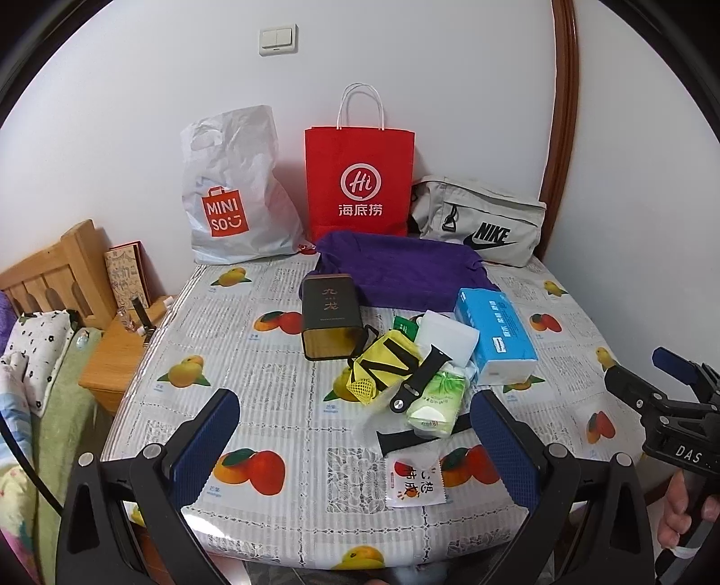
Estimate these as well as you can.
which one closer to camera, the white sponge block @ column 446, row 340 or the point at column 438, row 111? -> The white sponge block @ column 446, row 340
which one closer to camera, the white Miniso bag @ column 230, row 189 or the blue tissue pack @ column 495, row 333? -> The blue tissue pack
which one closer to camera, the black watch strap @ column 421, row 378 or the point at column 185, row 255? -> The black watch strap @ column 421, row 378
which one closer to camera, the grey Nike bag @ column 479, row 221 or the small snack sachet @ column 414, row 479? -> The small snack sachet
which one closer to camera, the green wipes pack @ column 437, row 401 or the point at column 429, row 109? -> The green wipes pack @ column 437, row 401
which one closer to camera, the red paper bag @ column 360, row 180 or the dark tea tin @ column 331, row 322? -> The dark tea tin
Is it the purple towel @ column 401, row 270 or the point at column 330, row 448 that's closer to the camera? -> The point at column 330, row 448
